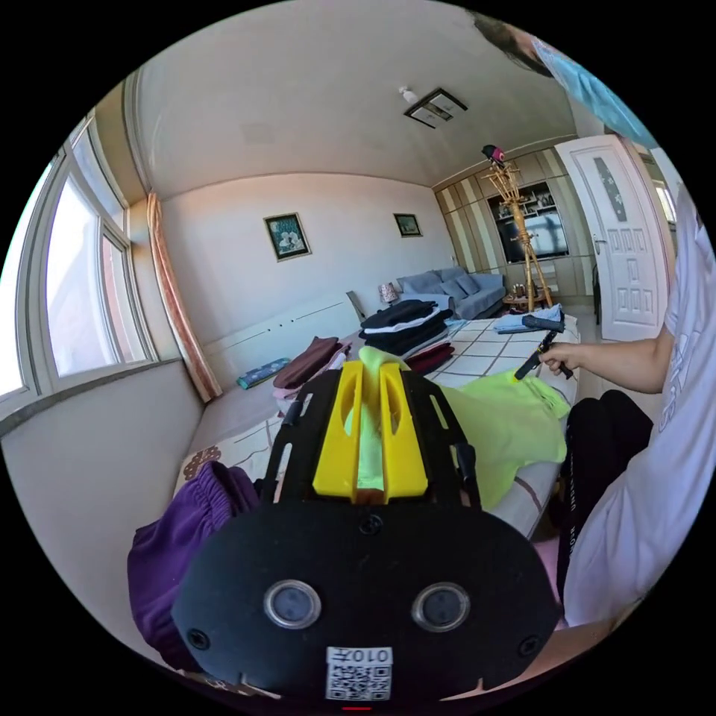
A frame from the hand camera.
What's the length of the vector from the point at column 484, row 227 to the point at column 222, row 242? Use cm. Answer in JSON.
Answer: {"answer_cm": 535}
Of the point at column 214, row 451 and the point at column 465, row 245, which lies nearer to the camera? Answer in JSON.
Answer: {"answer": "point at column 214, row 451"}
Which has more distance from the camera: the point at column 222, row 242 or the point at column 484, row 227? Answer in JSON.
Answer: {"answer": "point at column 484, row 227"}
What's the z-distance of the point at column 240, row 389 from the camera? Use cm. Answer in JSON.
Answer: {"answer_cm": 212}
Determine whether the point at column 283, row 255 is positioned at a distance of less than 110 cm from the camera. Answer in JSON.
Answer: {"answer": false}
